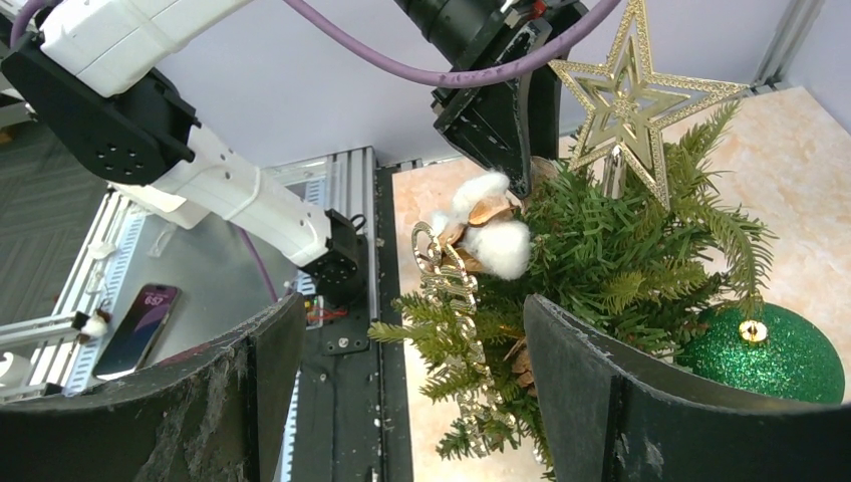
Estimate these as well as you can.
* **distance, fingertips to the gold star:** 12.6 cm
